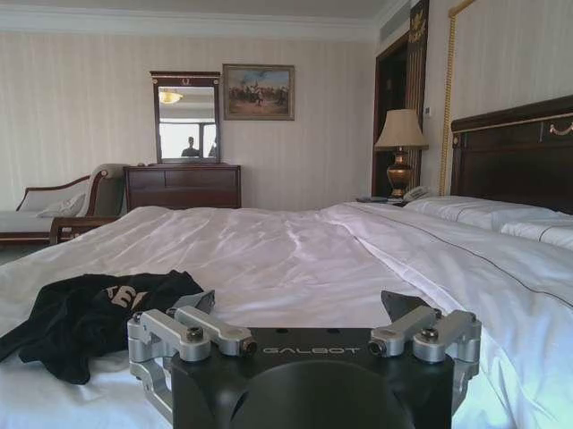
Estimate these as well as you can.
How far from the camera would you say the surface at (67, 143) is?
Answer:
About 3.66 m
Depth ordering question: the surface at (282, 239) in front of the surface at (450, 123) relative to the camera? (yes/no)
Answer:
Yes
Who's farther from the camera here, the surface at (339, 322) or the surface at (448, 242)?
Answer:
The surface at (448, 242)
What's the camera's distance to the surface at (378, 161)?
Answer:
About 3.97 m
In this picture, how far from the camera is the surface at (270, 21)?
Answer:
About 3.72 m
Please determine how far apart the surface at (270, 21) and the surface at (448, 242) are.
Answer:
About 3.57 m
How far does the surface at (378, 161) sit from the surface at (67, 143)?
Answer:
About 3.37 m
